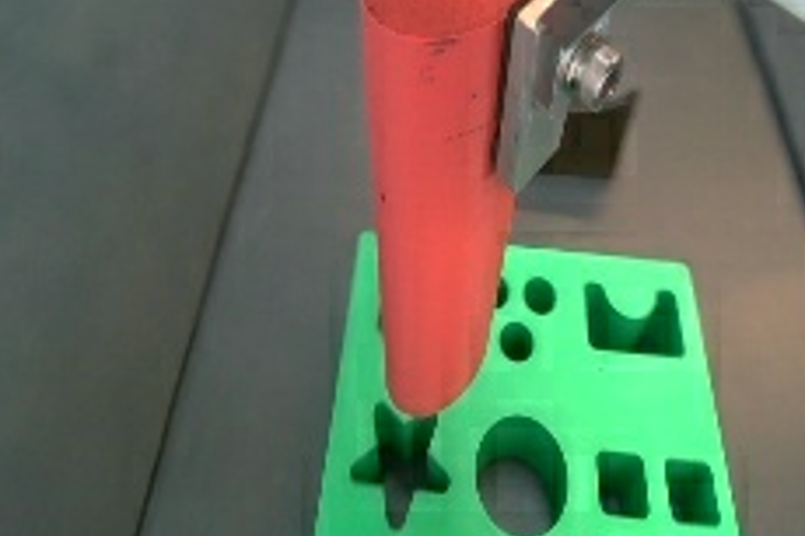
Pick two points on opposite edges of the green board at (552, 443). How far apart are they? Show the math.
Physical span ≈ 22.6 cm
Edges: (330, 443), (719, 443)
Span in pixels = 719 - 330 = 389 px
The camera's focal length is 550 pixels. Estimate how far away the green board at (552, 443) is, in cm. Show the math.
Depth = focal length * physical span / span in pixels = 550 * 22.6 / 389 = 32.0 cm
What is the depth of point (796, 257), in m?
0.44
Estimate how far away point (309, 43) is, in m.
0.56
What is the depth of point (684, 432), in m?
0.32
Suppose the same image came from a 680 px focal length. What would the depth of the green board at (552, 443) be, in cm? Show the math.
Depth = focal length * physical span / span in pixels = 680 * 22.6 / 389 = 39.5 cm
